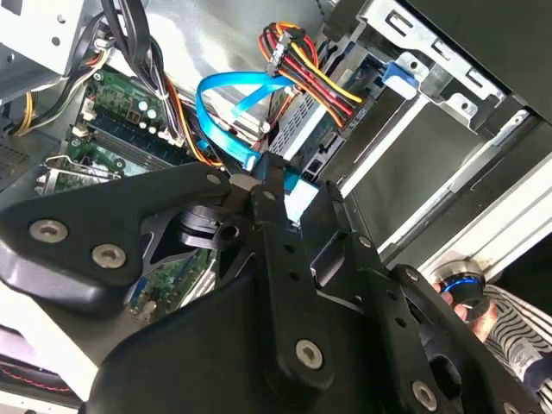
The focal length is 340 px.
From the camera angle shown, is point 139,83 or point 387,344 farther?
point 139,83

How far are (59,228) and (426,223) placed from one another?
18.3 centimetres

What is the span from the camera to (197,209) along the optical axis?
101 mm

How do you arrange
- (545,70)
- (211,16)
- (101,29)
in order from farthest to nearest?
(211,16), (101,29), (545,70)

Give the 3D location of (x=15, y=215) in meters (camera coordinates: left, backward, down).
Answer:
(0.050, -0.065, 0.002)

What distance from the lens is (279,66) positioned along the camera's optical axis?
0.17 meters

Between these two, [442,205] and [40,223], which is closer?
[40,223]

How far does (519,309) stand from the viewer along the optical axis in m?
0.67

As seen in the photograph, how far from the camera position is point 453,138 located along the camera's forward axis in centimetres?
22.1

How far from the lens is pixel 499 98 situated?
6.30 inches

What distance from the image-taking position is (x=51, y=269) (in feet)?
0.20

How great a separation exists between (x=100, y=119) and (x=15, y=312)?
10.65 inches

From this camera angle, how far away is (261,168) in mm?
146

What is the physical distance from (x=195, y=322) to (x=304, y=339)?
0.84 inches

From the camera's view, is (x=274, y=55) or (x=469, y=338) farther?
(x=274, y=55)

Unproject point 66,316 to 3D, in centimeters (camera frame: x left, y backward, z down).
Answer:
(3.8, -6.3, 2.1)

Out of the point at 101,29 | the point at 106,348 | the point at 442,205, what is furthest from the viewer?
the point at 101,29

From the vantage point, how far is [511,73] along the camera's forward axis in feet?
0.48

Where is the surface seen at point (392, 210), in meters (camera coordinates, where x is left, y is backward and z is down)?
(-0.088, -0.256, 0.004)

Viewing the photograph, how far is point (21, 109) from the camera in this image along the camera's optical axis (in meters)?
0.31

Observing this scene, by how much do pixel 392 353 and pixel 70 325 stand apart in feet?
0.21

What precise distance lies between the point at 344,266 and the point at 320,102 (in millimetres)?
92

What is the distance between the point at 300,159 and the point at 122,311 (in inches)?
5.87
